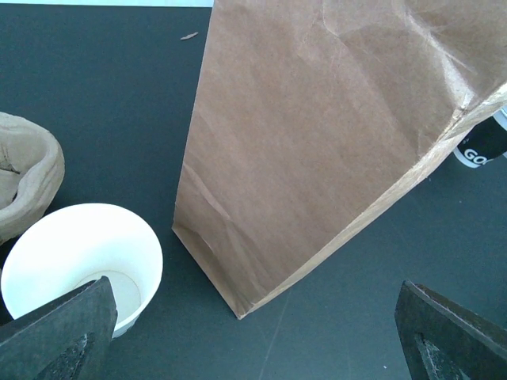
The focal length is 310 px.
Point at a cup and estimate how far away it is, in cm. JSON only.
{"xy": [83, 243], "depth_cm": 23.3}
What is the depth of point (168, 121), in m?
0.414
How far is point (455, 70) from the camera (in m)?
0.085
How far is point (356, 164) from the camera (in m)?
0.121
